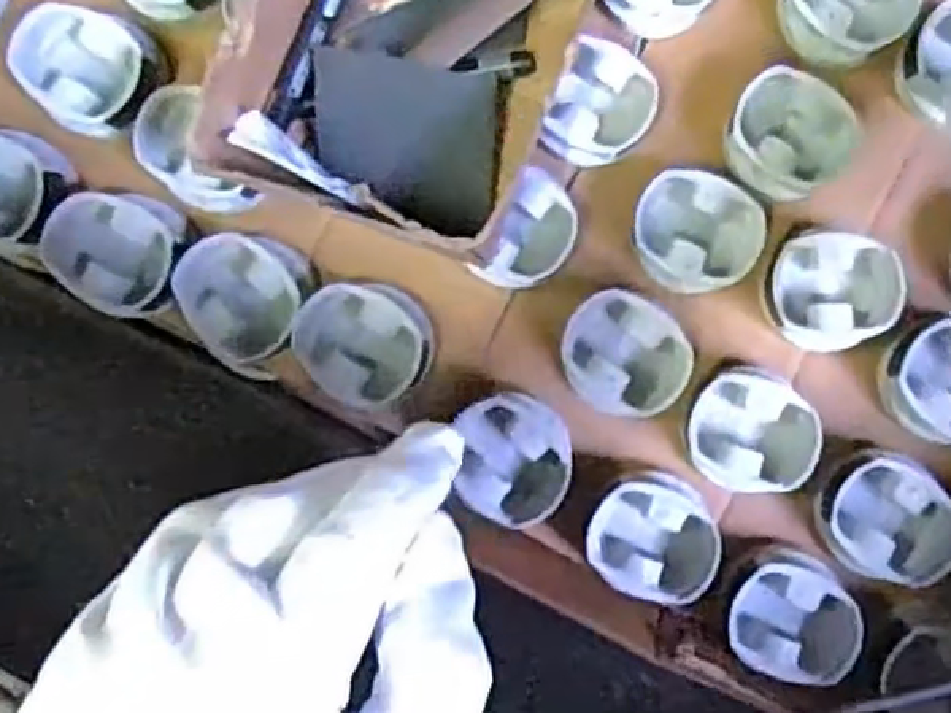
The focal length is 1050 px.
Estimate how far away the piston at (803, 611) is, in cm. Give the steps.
Edges: (725, 618), (863, 618)
Real span ~ 8.3 cm
Apparent span = 863 - 725 = 138 px
Depth = focal length * real span / apparent span = 1050 * 8.3 / 138 = 63.2 cm
